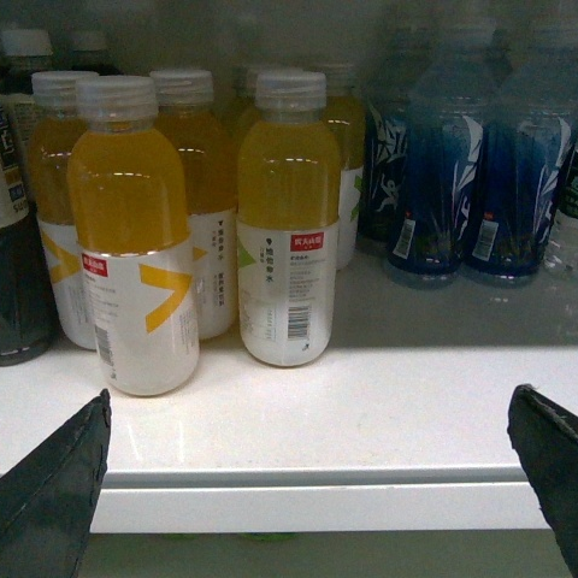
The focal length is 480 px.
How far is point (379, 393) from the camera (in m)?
0.314
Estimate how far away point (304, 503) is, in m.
0.262
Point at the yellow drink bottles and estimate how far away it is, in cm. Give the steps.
Location: (129, 240)
Edges: (114, 76), (151, 395)
Apparent size = √((151 - 114)² + (395 - 76)²) = 321 px
Physical size ≈ 18.5 cm
Distance from the camera = focal length × physical size / apparent size = 480 × 18.5 / 321 = 27.7 cm
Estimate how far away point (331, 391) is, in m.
0.315
